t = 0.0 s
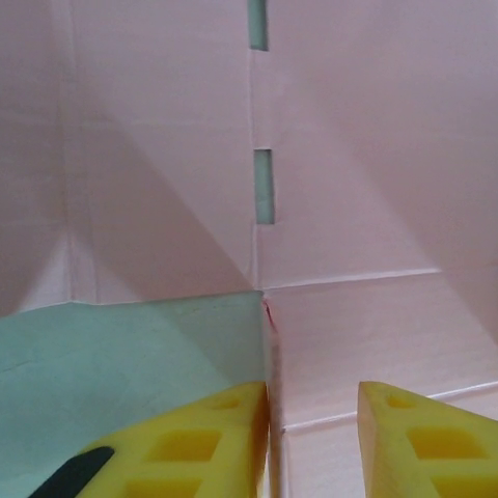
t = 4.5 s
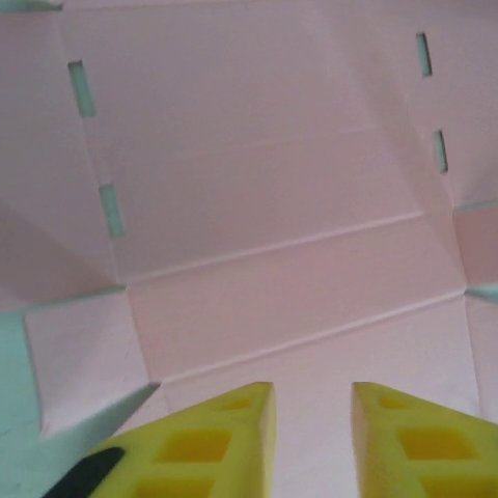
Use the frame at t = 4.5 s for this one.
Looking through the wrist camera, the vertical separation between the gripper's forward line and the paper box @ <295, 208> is 1.3 cm up.
